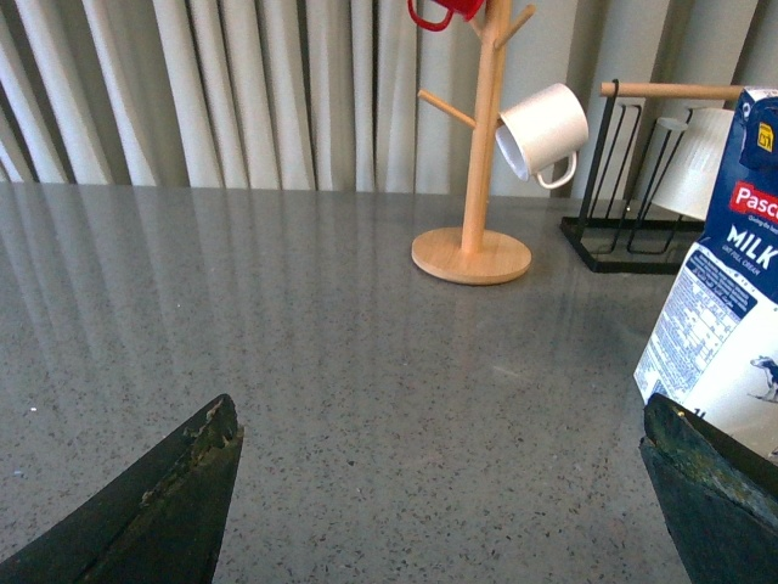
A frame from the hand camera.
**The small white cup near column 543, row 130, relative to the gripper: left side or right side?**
Right

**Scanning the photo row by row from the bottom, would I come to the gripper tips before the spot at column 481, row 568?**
No

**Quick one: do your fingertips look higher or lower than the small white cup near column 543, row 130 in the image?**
Lower

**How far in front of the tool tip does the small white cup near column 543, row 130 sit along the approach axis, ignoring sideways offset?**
Roughly 378 mm

